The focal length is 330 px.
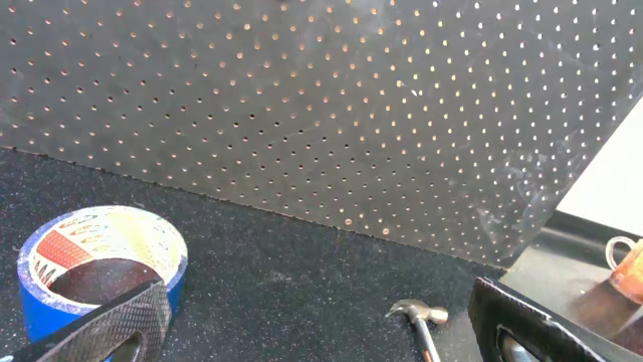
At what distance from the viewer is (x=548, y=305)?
16.61 inches

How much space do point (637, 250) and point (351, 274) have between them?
522mm

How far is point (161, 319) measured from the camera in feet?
0.304

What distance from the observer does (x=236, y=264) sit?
0.298m

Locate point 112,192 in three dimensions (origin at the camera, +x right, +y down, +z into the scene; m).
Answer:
(-0.200, 0.008, 0.316)

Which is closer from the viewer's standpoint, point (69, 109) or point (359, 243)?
point (69, 109)

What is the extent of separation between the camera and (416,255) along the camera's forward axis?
0.408 metres

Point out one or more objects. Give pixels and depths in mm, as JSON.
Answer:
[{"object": "tape roll", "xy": [100, 263], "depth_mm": 248}]

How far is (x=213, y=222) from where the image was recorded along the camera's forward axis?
331mm

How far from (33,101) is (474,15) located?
0.411m

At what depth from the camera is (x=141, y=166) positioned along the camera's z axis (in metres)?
0.337

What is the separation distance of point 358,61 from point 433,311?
24.8cm

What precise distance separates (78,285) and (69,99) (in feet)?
0.577

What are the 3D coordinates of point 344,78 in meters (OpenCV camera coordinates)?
(0.023, -0.101, 0.315)

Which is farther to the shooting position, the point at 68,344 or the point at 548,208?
the point at 548,208

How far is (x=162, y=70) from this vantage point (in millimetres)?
296

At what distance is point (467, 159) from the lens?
0.370m

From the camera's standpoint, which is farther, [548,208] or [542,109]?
[548,208]
